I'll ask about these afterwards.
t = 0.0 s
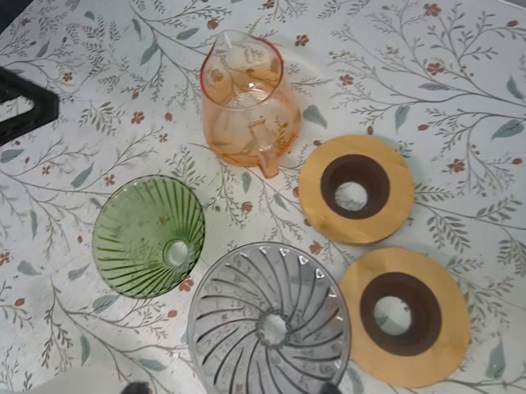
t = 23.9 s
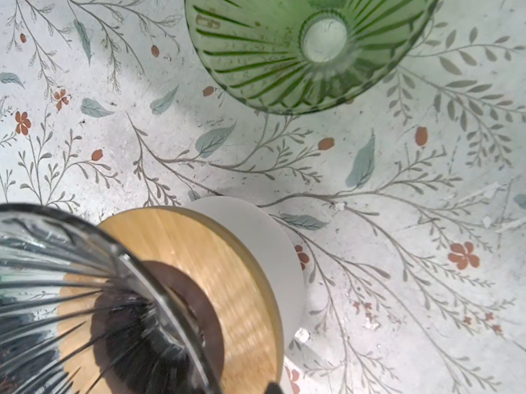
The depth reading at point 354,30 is 0.194 metres.
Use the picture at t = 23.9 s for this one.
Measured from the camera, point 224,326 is 0.127 metres away.
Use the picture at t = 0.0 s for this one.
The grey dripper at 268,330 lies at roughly 0.308 metres from the camera.
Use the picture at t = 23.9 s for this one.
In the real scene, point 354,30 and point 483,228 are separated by 0.117 metres, point to point.
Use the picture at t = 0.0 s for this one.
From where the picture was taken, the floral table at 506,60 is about 0.385 metres away.
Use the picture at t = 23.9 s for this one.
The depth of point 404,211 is 0.200 metres.
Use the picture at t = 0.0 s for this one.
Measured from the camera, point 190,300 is 0.331 metres away.
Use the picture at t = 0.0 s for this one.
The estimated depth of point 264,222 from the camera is 0.350 metres.
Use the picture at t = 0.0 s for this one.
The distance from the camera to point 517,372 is 0.289 metres.
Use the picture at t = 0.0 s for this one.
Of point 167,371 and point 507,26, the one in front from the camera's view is point 167,371.
